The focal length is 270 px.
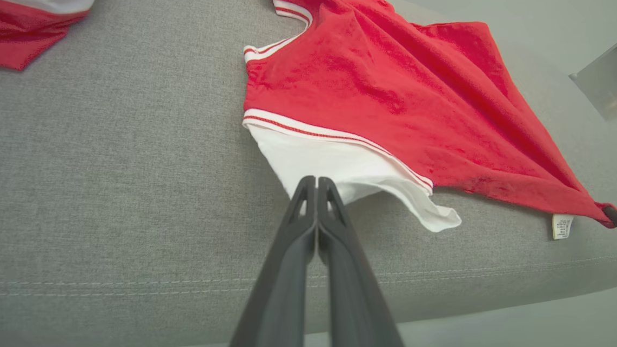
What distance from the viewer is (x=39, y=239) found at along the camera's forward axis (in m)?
0.16

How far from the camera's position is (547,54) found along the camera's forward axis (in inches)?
38.28

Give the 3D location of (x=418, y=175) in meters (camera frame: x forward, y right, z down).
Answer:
(0.238, 0.100, 0.002)

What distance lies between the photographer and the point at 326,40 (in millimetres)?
244

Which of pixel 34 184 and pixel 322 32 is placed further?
pixel 322 32

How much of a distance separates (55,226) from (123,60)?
13.8cm

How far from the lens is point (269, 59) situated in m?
0.24

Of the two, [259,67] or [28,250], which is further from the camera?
[259,67]

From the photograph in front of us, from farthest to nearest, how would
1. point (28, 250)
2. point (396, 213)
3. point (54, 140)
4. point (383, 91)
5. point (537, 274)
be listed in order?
point (537, 274), point (383, 91), point (396, 213), point (54, 140), point (28, 250)

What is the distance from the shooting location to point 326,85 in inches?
9.70

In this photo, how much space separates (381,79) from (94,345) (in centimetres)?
32.2

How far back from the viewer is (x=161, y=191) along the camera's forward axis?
18.4 cm

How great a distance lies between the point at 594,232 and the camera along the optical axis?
32.7 centimetres

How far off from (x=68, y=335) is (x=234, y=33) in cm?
27.9

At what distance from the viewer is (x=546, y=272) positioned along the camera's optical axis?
0.956 feet

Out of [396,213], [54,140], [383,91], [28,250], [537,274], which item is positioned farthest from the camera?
[537,274]

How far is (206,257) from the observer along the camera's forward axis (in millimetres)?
183

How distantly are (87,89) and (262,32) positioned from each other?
0.553 ft

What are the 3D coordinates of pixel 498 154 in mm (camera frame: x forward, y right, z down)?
(294, 215, -22)

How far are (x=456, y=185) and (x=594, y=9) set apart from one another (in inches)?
45.22

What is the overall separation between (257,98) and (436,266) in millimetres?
220

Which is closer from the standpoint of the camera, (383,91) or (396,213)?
(396,213)

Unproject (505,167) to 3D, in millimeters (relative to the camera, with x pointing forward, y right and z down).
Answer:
(289, 220, -6)
